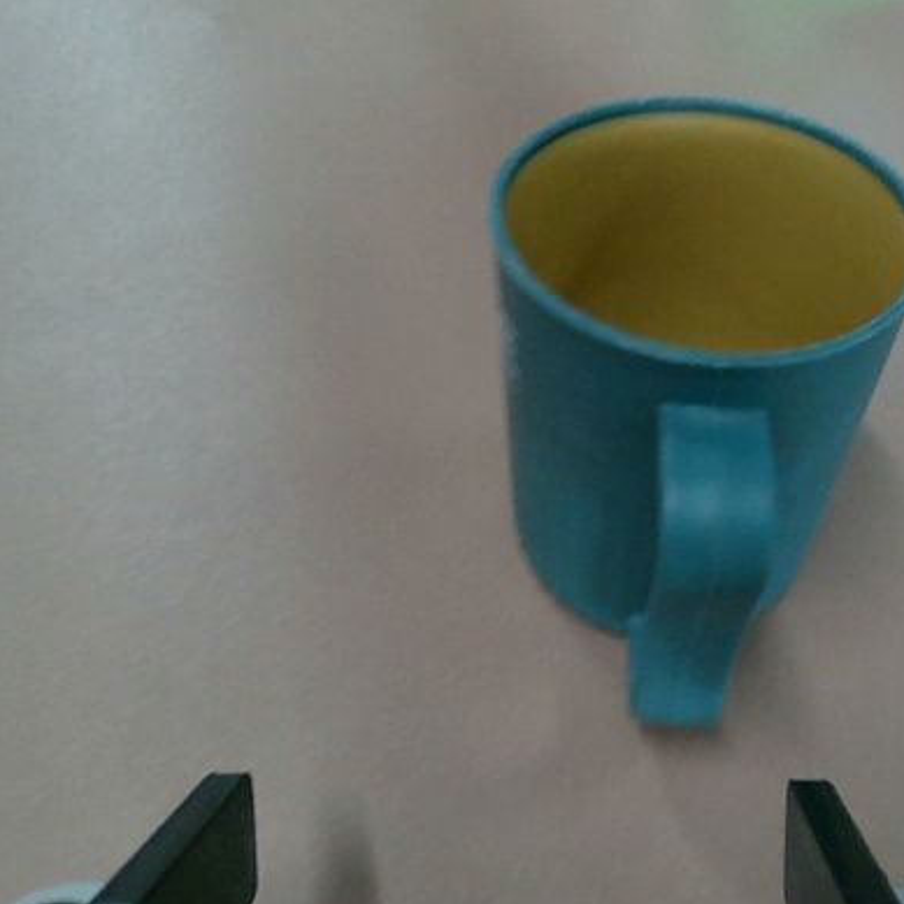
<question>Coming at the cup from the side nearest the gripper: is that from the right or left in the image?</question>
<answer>left</answer>
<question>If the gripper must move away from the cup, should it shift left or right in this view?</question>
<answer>left</answer>
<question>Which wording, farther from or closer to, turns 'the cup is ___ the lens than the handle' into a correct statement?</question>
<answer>farther from</answer>
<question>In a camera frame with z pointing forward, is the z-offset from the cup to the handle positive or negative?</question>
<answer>negative</answer>
